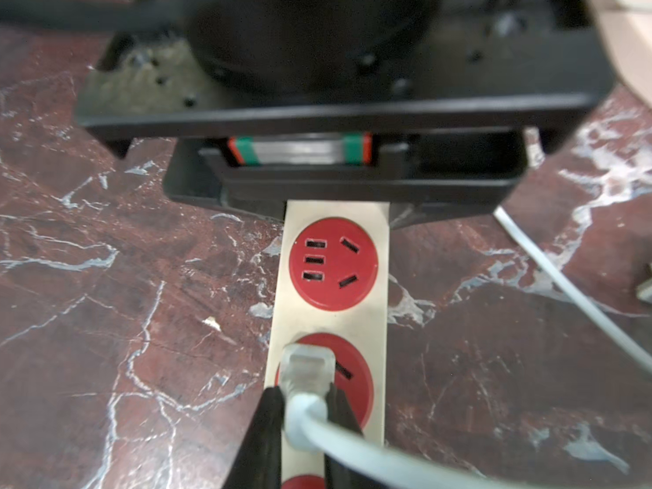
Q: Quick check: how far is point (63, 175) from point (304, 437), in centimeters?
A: roughly 19.2 centimeters
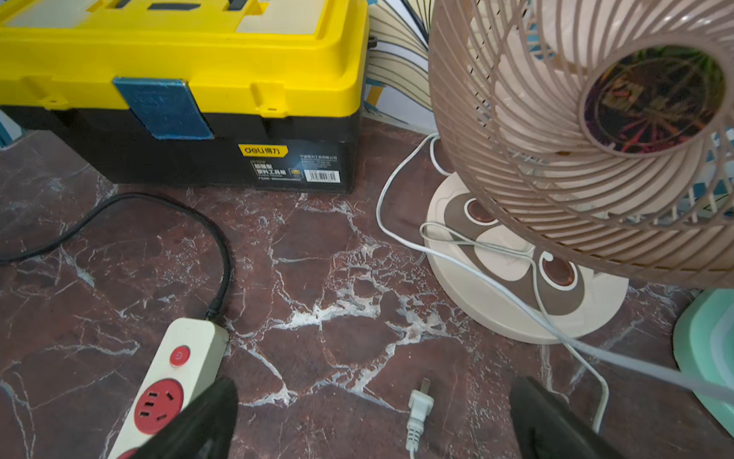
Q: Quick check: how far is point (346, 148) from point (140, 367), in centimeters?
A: roughly 28.7 centimeters
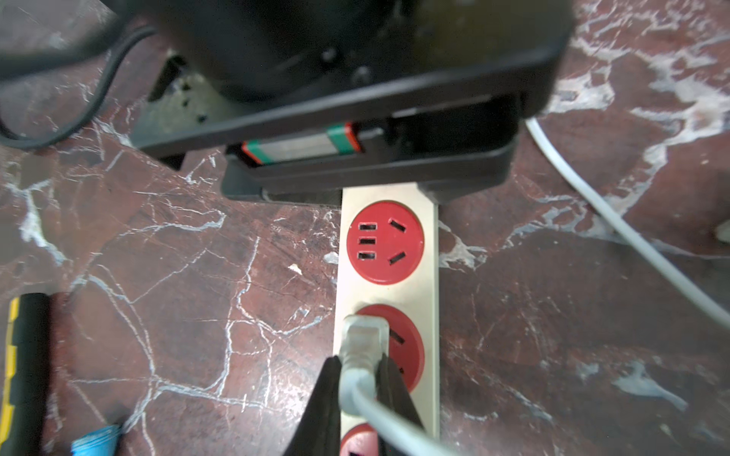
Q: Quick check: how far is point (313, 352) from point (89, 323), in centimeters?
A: roughly 17.7 centimeters
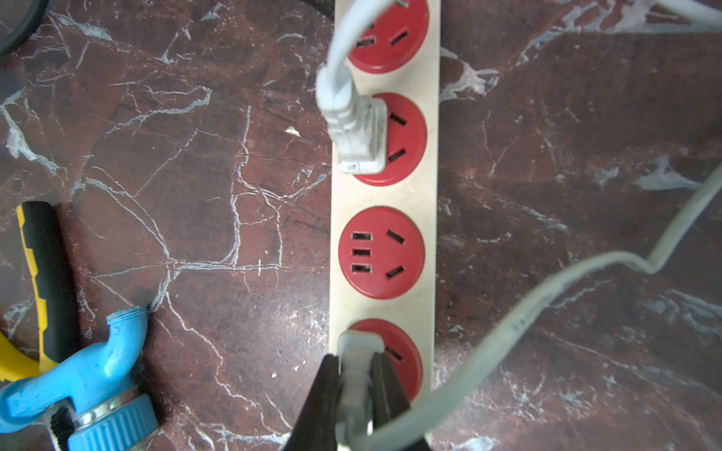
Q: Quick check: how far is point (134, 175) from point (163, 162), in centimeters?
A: roughly 2.7 centimeters
